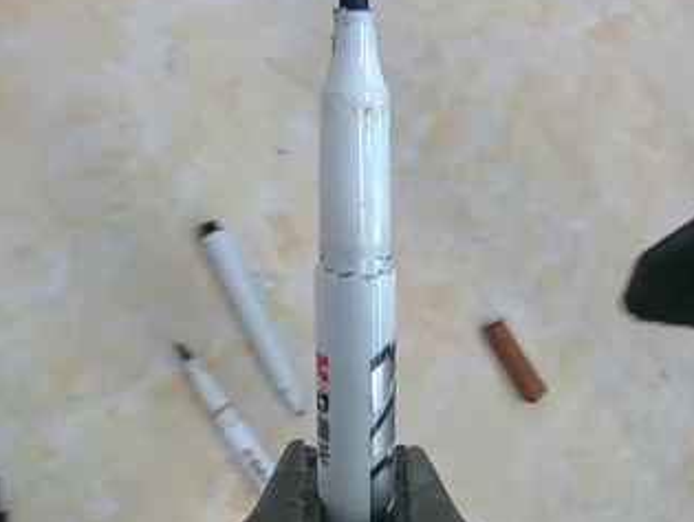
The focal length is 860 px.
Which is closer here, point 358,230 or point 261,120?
point 358,230

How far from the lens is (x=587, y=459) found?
16.61 inches

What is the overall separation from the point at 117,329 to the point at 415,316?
0.452ft

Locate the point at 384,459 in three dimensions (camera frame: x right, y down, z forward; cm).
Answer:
(0.5, 2.5, 10.8)

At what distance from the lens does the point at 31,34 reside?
0.338 metres

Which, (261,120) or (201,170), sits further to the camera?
(261,120)

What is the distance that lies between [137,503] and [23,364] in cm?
6.3

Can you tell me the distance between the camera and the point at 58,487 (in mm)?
289

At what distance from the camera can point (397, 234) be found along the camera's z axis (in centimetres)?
40.2

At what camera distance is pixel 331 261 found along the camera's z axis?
0.332ft

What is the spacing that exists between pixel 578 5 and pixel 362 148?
47.4 cm

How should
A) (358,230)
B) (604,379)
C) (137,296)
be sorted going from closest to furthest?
(358,230) < (137,296) < (604,379)

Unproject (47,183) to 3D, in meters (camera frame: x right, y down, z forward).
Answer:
(-0.110, -0.028, 0.322)

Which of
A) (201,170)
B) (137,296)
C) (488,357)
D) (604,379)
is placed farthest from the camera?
(604,379)

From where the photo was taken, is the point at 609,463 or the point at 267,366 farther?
the point at 609,463

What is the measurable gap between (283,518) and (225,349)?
0.236m

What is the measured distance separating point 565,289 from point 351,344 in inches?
14.40

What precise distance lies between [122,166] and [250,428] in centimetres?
11.3

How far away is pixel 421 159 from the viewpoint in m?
0.424

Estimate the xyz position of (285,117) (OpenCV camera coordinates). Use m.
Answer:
(-0.027, -0.062, 0.389)

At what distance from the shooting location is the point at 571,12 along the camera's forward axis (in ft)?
1.719

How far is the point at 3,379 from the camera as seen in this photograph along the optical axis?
0.955 feet

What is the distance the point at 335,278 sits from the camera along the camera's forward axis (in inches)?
4.00
